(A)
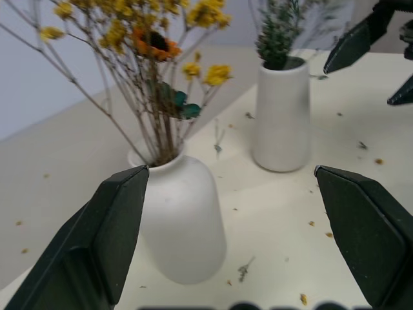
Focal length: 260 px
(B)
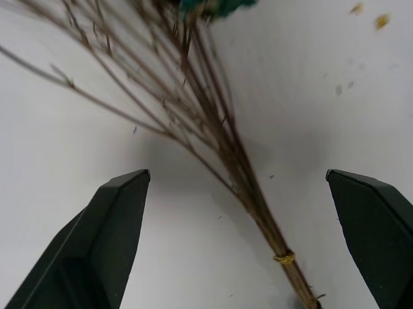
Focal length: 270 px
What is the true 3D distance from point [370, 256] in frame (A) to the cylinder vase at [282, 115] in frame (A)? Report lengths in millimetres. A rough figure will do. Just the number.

240

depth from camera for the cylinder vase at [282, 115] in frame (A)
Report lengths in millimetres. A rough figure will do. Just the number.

294

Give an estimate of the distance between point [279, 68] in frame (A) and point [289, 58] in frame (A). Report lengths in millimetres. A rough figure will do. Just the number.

18

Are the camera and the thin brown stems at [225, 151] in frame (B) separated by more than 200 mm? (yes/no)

no

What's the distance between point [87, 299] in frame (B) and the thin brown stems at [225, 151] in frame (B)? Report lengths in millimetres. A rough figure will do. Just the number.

80

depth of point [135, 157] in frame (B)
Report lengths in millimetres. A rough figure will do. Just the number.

121

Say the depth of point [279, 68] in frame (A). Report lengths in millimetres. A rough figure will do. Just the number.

292

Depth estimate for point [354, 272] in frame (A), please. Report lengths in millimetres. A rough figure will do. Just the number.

78

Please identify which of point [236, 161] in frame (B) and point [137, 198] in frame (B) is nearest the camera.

point [137, 198] in frame (B)

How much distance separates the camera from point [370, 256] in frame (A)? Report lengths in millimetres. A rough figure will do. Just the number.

70

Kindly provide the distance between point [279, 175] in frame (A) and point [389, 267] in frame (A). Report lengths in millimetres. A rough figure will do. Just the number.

281

